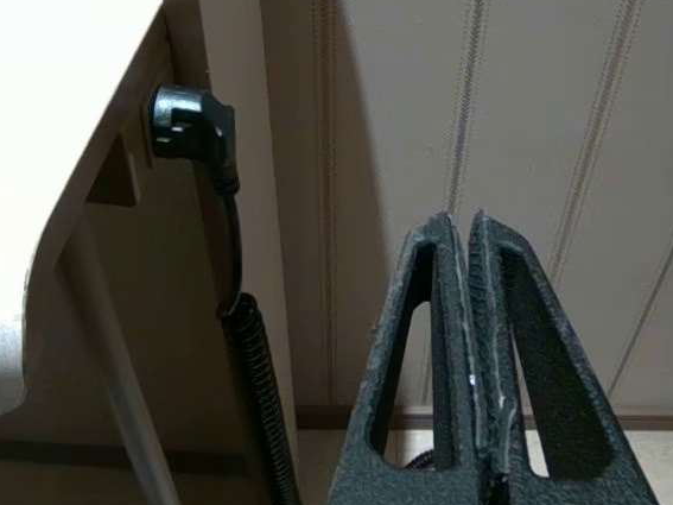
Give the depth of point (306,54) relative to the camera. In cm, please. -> 66.4 centimeters
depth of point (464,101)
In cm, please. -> 68.7 centimeters
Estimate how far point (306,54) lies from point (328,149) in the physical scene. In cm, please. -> 10.6 centimeters
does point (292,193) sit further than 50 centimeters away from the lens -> Yes
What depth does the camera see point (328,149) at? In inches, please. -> 29.2 inches
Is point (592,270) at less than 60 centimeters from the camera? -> No
